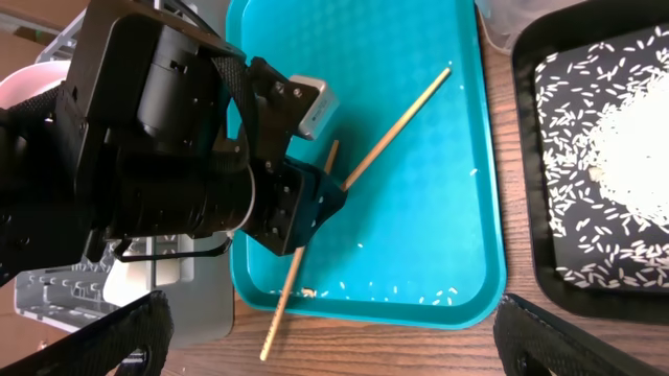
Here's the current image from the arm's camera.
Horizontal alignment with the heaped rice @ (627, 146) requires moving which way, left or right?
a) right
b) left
a
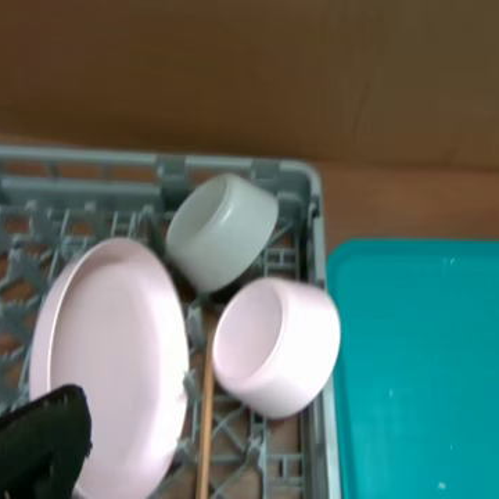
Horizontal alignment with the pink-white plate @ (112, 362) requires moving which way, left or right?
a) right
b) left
b
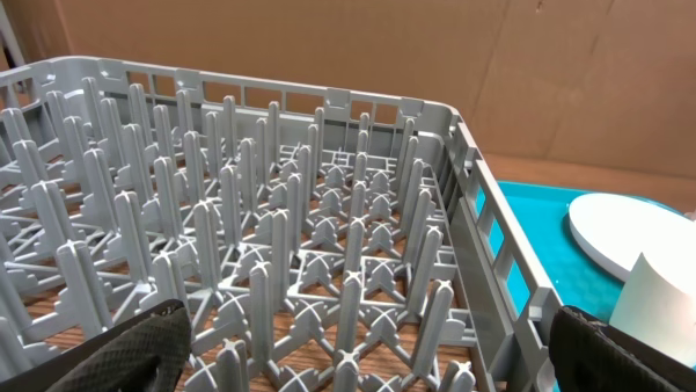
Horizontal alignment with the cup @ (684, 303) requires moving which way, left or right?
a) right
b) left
a
